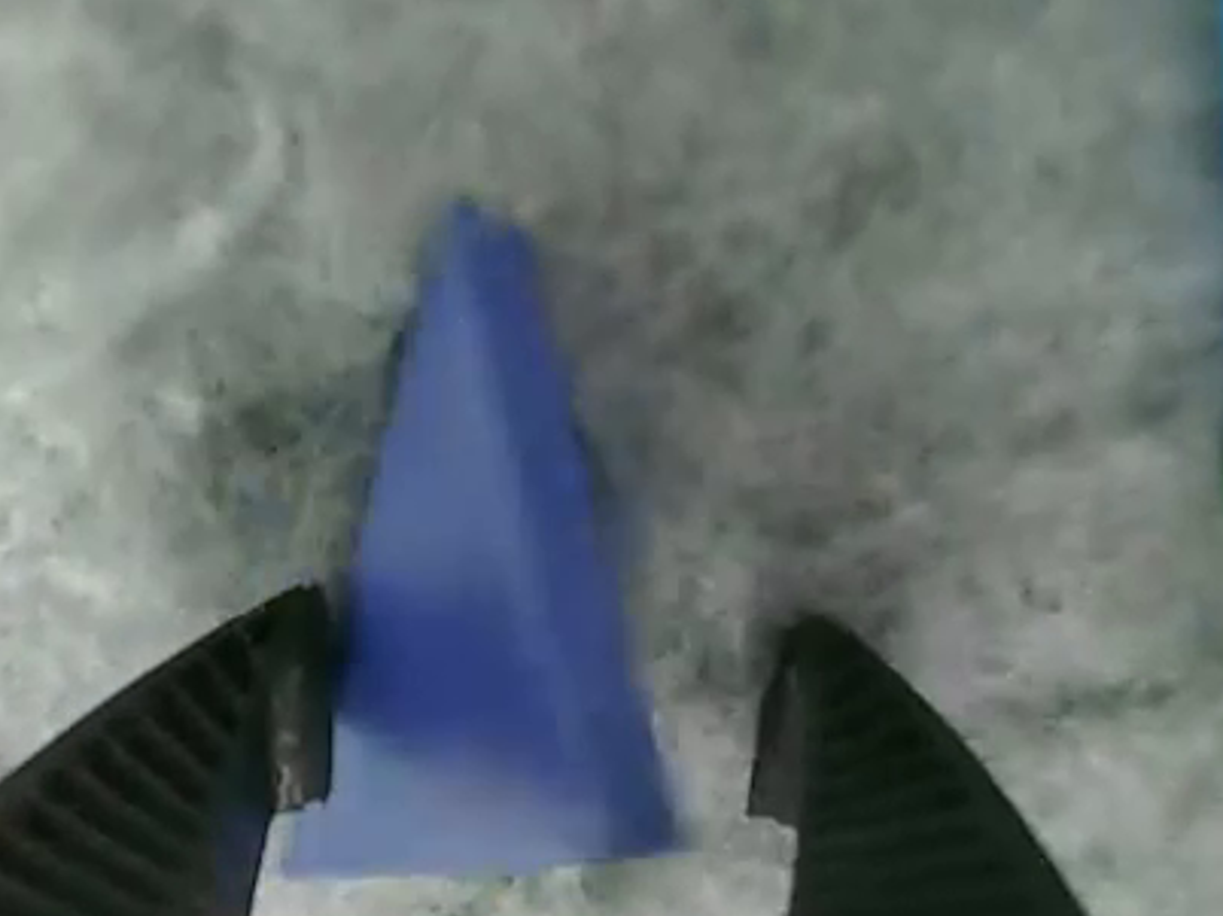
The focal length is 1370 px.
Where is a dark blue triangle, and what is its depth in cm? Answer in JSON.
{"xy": [488, 570], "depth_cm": 11.0}
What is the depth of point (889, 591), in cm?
11.3
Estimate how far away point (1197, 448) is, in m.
0.105
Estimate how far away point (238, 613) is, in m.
0.122
